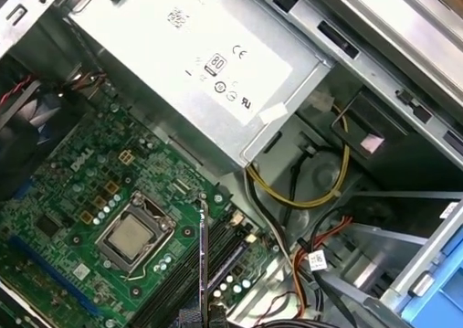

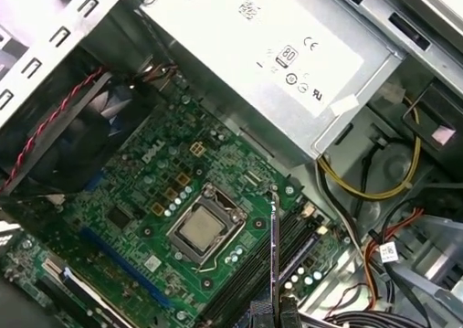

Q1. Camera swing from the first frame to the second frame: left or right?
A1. Left.

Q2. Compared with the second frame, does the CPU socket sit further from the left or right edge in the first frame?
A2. Right.

